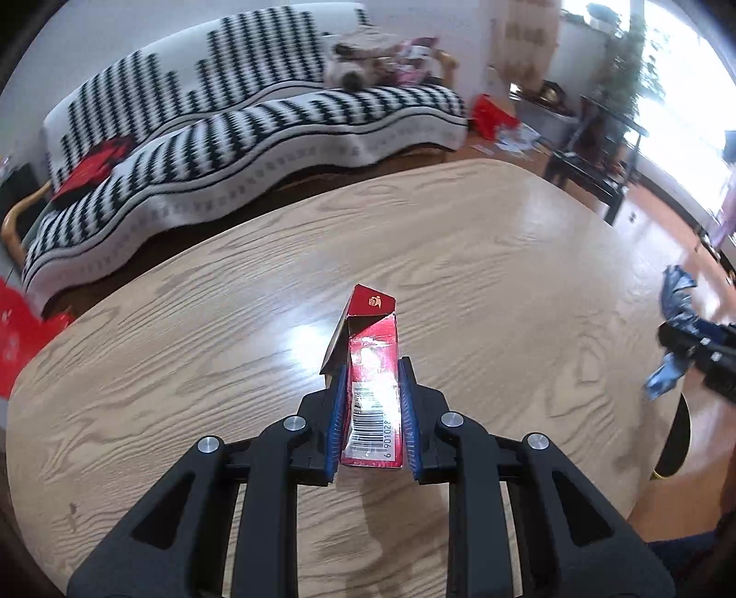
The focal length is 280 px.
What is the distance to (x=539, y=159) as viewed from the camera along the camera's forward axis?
1.617m

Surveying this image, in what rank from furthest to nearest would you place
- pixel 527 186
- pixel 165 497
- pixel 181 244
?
pixel 181 244, pixel 527 186, pixel 165 497

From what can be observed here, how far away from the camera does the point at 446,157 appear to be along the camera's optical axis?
40.92 inches

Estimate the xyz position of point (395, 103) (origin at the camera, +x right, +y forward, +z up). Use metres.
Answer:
(0.079, 0.716, 0.595)

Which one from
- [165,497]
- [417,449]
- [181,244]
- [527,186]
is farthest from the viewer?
[181,244]

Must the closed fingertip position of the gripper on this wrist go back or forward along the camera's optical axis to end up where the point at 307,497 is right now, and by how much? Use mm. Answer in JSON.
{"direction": "forward", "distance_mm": 27}

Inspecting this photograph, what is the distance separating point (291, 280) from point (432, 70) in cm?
101.0

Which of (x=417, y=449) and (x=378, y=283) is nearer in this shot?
(x=417, y=449)

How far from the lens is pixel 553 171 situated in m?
1.082

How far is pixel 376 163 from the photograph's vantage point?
782 mm

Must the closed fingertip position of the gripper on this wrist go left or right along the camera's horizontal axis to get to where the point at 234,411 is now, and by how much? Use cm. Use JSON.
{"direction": "left", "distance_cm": 10.8}

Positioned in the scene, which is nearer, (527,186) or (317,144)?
(527,186)

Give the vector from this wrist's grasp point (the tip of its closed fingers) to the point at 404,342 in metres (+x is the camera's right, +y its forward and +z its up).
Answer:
(0.029, 0.106, -0.003)

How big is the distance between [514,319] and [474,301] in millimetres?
43

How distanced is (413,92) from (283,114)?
1.463 feet

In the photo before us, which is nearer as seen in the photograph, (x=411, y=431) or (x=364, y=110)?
(x=411, y=431)

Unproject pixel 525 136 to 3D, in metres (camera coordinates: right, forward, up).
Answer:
(1.264, 1.768, 1.310)

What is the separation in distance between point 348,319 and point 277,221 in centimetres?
27.1

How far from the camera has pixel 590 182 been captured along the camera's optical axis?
3.102 ft

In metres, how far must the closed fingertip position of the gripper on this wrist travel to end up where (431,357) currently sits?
0.110

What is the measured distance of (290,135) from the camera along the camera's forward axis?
0.626m

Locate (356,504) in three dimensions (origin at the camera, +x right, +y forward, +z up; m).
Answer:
(-0.009, 0.155, -0.140)

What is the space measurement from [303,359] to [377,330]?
123 millimetres

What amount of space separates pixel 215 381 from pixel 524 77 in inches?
100.58

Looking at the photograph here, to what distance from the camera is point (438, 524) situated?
0.142 meters

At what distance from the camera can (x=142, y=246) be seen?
1.845 feet

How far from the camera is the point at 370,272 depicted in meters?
0.288
